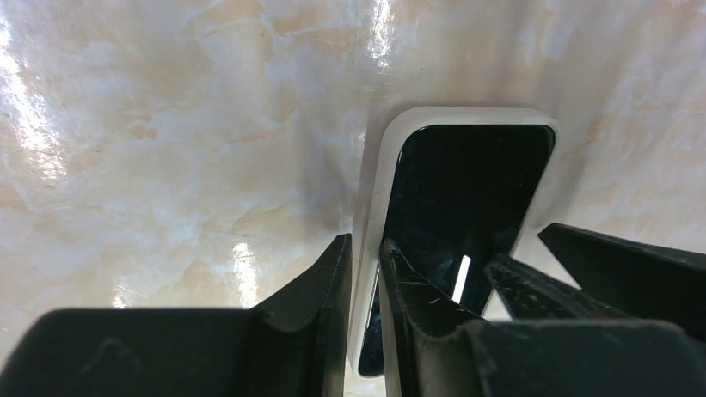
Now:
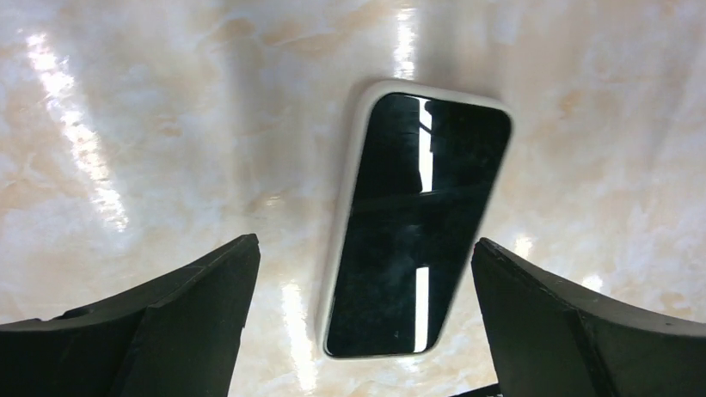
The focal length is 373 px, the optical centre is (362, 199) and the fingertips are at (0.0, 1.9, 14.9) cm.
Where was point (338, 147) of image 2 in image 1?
[354, 163]
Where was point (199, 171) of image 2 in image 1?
[178, 181]
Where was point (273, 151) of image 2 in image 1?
[272, 162]
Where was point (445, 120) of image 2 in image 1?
[484, 144]
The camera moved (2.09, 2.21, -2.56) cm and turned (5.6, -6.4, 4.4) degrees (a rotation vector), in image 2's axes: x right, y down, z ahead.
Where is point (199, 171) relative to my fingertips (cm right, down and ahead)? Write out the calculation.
Same point in image 1: (178, 181)
Lens distortion: small
Without the rotation = (178, 181) rotated by (-5.6, 6.4, -4.4) degrees = (228, 229)
Parallax in y = 229 - 171 = 58 px
Pixels from centre = 229 - 199 = 30 px
Depth = (focal length * move down - pixels from centre * move ahead) / parallax = (373 * 2.21 - 30 * (-2.56)) / 58 = (824.33 - (-76.8)) / 58 = 901.13 / 58 = 15.5 cm
Right of the camera = (x - centre x) * depth / focal length = (199 - 362) * 15.5 / 373 = -6.8 cm
Down from the camera = (y - centre y) * depth / focal length = (171 - 199) * 15.5 / 373 = -1.2 cm
From the fingertips = (right, down, depth) - fingertips = (-6.8, -1.2, 15.5) - (0.0, 1.9, 14.9) = (-6.8, -3.1, 0.6) cm
Would the fingertips close on that exact spot? no
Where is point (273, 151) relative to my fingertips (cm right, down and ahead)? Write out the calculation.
Same point in image 1: (272, 162)
Lens distortion: small
Without the rotation = (272, 162) rotated by (-5.6, 6.4, -4.4) degrees = (314, 204)
Parallax in y = 204 - 151 = 53 px
Pixels from centre = 204 - 199 = 5 px
Depth = (focal length * move down - pixels from centre * move ahead) / parallax = (373 * 2.21 - 5 * (-2.56)) / 53 = (824.33 - (-12.8)) / 53 = 837.13 / 53 = 15.8 cm
Right of the camera = (x - centre x) * depth / focal length = (273 - 362) * 15.8 / 373 = -3.8 cm
Down from the camera = (y - centre y) * depth / focal length = (151 - 199) * 15.8 / 373 = -2.0 cm
From the fingertips = (right, down, depth) - fingertips = (-3.8, -2.0, 15.8) - (0.0, 1.9, 14.9) = (-3.8, -3.9, 0.9) cm
Would the fingertips close on that exact spot? no
